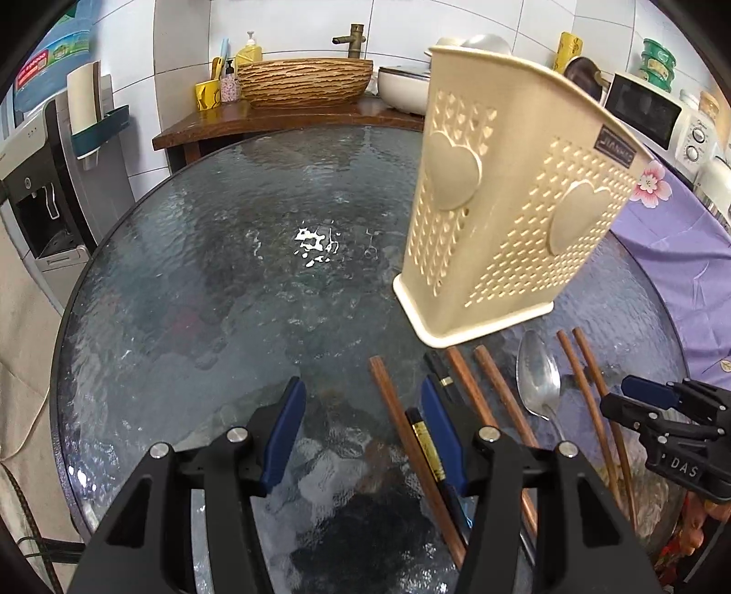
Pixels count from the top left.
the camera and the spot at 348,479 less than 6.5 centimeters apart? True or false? false
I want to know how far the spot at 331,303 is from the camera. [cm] Roughly 18.6 centimeters.
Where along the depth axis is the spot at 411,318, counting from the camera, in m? It's 0.179 meters away.
